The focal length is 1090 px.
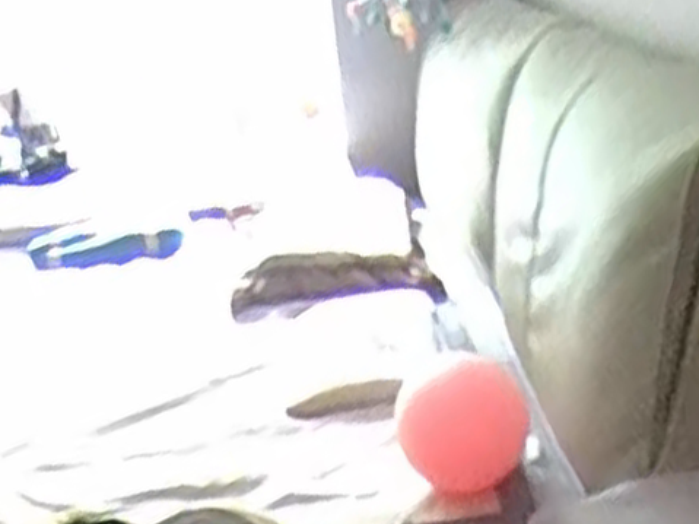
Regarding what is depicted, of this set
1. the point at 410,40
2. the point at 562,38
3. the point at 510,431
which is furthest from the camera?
the point at 410,40

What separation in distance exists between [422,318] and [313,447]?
1.566 feet

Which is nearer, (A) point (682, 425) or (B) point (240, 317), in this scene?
(A) point (682, 425)

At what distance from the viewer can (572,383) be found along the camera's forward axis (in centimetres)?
157.3

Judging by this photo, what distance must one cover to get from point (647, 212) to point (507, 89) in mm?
937

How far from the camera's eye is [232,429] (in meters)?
1.869

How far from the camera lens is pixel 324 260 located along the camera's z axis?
238.0cm

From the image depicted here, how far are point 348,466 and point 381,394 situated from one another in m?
0.137

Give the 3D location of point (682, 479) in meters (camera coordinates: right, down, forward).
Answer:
(0.403, 0.264, 1.320)

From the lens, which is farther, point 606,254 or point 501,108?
point 501,108

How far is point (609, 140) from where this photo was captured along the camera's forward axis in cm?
148.3

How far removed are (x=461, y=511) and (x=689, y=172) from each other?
1.935ft

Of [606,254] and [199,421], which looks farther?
[199,421]

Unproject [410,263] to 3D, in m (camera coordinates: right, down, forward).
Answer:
(0.134, 0.003, 2.379)

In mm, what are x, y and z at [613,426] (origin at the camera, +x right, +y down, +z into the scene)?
(349, 218, 1437)

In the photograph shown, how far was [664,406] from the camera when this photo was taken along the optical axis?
1405mm

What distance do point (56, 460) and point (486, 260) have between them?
961mm

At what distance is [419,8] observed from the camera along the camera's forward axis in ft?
9.319

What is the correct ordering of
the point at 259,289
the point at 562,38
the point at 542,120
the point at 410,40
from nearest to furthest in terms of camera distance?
the point at 542,120, the point at 562,38, the point at 259,289, the point at 410,40

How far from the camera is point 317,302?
2314mm

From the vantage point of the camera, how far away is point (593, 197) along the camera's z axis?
1.527 meters

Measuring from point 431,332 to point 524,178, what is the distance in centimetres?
35.5

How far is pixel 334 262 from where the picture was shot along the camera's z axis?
238.1cm
